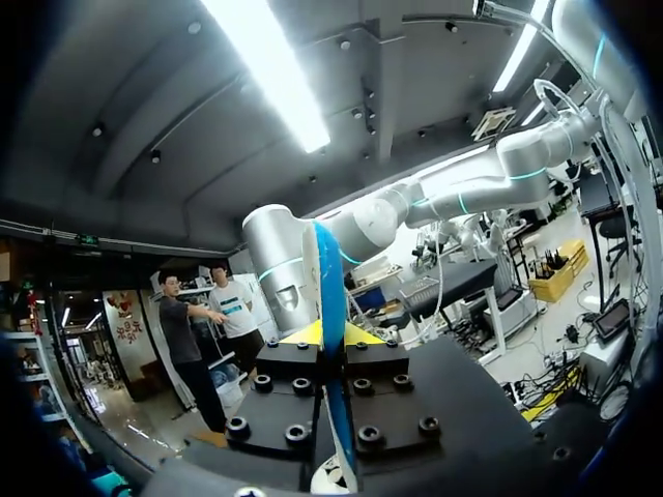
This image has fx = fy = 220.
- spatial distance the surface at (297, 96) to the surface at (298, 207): 3.48m
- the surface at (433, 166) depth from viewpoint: 4.58m
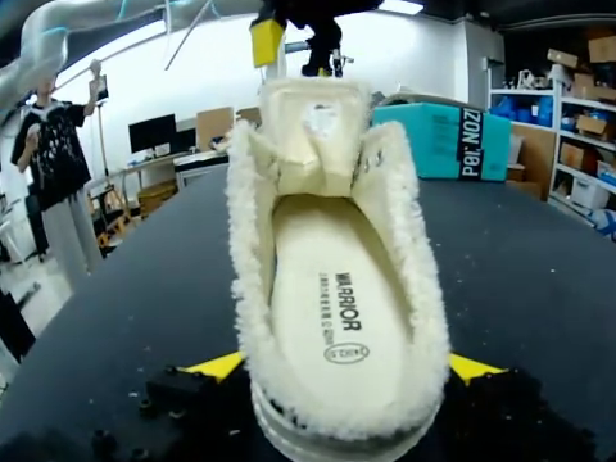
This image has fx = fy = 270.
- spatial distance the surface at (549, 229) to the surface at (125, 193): 3.50m
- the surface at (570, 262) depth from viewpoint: 0.17m
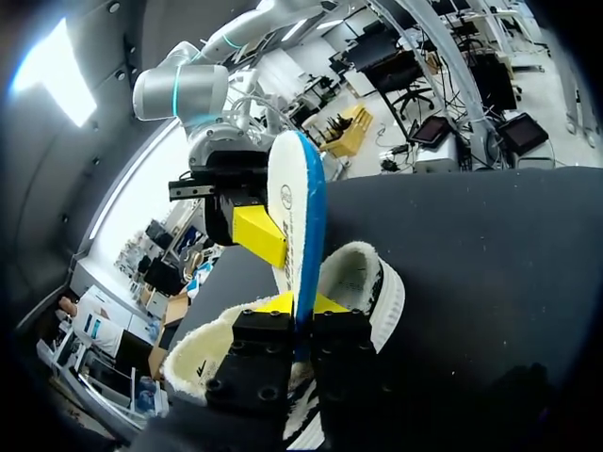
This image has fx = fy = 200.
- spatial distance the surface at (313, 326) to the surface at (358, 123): 2.54m
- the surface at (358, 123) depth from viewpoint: 2.19m
